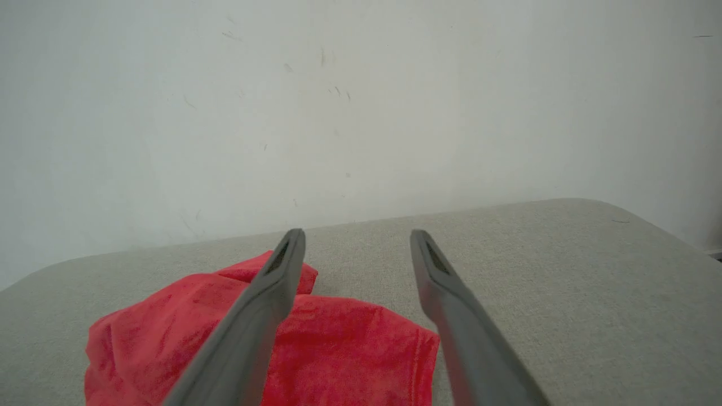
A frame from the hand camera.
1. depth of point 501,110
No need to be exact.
52 centimetres or so.
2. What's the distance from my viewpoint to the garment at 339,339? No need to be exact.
Depth: 21 centimetres.
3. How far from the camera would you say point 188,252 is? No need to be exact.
It's about 45 centimetres away.
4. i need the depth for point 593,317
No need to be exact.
It's 24 centimetres away.
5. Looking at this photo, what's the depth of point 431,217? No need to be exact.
Roughly 45 centimetres from the viewpoint.
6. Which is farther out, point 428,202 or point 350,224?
That would be point 428,202.
